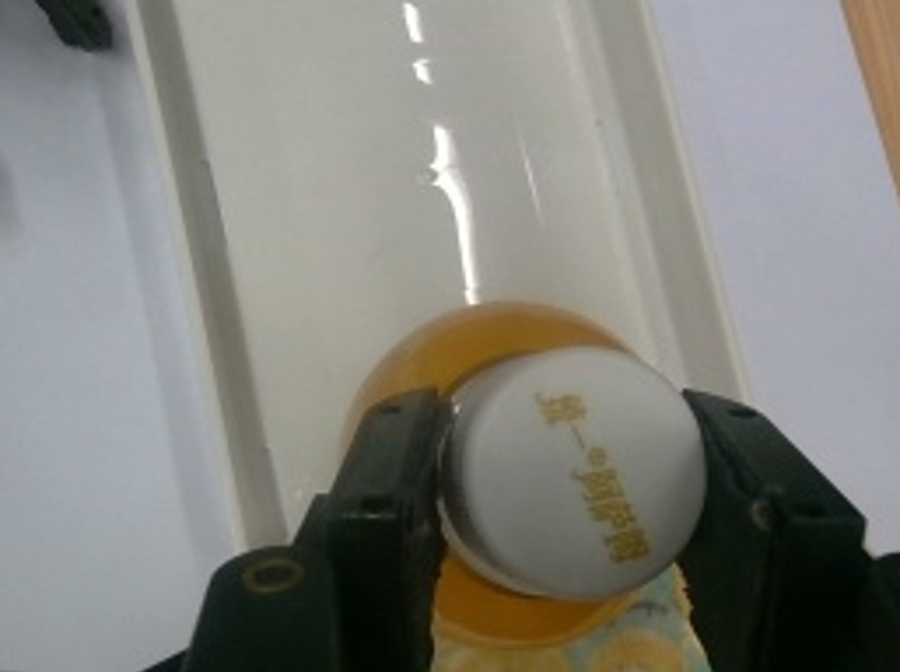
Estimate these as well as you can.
How far into the scene is the white tray at (425, 148), counting from the camera?
~12.7 in.
Estimate the white cap's real width, not how big it looks in the image.
~1.2 in.
What distance is the white cap from the camera at?
~3.6 in.
